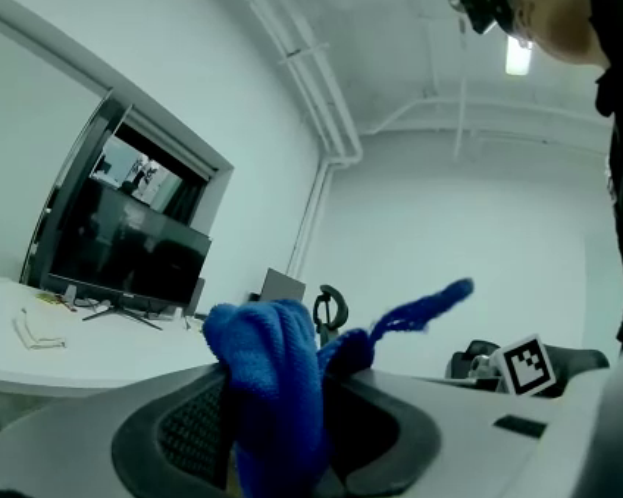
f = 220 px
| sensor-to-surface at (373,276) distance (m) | 2.24 |
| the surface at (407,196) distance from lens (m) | 2.39 |
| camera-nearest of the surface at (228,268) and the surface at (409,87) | surface at (228,268) |
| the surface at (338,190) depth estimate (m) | 2.67 |
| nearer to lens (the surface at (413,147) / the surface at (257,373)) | surface at (257,373) |
